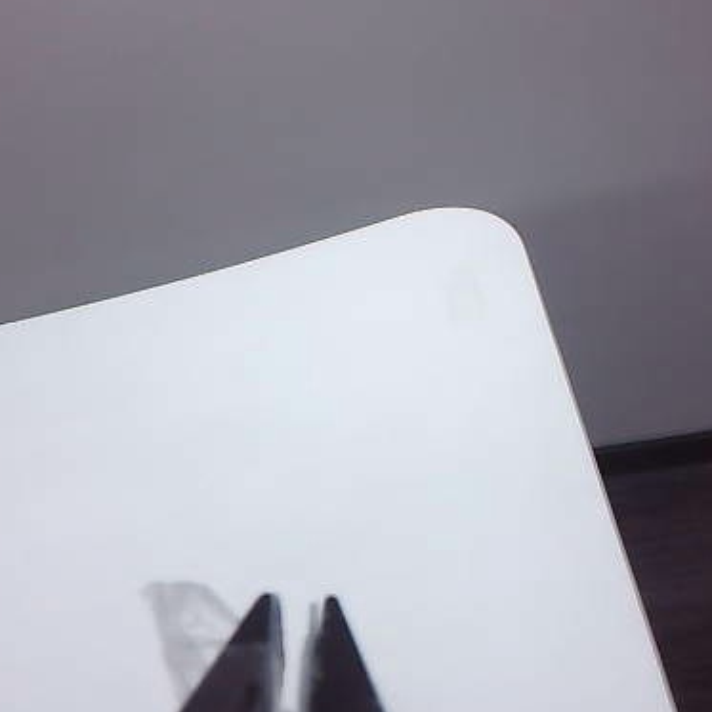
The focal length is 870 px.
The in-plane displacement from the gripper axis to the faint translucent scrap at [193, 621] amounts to 6 centimetres left and 21 centimetres down.
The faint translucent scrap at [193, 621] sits 26 centimetres from the gripper's fingertips.
